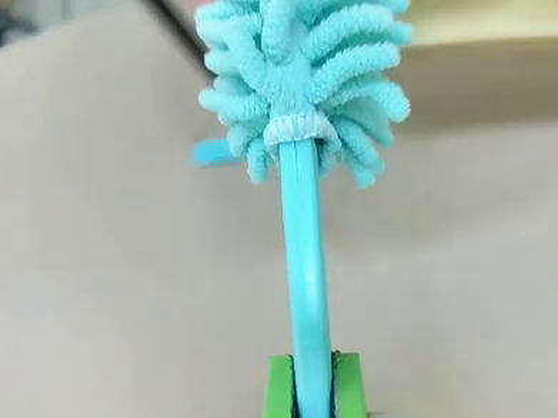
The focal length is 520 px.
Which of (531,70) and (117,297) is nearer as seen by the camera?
(531,70)

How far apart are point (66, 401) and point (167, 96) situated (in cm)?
30.5

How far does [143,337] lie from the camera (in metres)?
0.430

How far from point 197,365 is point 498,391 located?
241 millimetres

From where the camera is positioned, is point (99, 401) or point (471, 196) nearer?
point (471, 196)

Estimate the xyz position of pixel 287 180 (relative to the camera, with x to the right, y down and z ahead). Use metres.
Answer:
(0.002, -0.007, 0.133)

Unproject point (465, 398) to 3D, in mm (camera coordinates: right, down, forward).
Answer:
(139, 140, 350)

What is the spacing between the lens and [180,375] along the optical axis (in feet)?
1.358

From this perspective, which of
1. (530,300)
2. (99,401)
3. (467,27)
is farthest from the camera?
(99,401)

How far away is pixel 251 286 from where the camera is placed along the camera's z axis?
41.3 centimetres

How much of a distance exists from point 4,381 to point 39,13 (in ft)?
6.045

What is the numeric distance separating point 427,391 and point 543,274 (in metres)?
0.124

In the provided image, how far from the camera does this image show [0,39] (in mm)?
1713

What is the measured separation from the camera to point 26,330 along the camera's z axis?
18.36 inches

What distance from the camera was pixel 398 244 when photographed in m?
0.389

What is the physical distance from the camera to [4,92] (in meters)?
0.543

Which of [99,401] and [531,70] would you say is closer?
[531,70]

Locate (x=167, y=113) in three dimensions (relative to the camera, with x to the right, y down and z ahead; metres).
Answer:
(-0.103, -0.089, 0.469)

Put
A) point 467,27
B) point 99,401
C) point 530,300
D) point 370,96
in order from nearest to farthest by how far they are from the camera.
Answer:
point 370,96 < point 467,27 < point 530,300 < point 99,401

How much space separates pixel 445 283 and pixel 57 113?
1.362 feet

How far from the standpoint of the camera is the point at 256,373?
39.8 cm

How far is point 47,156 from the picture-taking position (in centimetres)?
50.1

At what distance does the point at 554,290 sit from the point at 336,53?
0.307 meters
